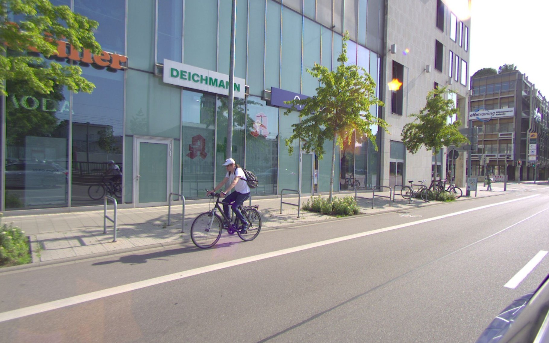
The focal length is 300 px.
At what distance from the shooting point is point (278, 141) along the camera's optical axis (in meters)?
14.3

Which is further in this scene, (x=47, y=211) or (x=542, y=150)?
(x=542, y=150)

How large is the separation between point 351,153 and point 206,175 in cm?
1732

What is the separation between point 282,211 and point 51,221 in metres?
6.69

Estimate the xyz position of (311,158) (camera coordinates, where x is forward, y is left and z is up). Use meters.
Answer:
(16.04, -1.97, 0.69)

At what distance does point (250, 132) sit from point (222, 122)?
183 centimetres

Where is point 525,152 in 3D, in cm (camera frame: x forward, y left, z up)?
(6053, -4977, 362)

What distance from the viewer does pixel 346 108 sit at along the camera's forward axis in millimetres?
12424

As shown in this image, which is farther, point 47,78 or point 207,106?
point 207,106

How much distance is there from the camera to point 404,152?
74.8ft

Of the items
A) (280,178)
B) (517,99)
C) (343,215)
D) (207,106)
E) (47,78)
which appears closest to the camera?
(47,78)

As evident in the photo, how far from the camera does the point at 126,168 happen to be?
9873 millimetres

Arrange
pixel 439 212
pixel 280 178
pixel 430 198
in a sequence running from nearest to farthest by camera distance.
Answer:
pixel 439 212 < pixel 280 178 < pixel 430 198

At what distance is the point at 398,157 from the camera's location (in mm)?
22099

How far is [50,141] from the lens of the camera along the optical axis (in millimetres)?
8507

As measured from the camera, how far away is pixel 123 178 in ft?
32.2

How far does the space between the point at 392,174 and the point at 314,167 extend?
26.4 ft

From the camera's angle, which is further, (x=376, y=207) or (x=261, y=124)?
(x=261, y=124)

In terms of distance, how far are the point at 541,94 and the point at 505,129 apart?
9898 millimetres

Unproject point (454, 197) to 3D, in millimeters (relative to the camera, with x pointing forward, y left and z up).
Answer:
(17888, -10606, -1467)

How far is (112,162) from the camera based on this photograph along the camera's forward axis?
9.55 metres

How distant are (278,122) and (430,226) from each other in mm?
8013

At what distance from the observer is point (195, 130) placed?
11.8m
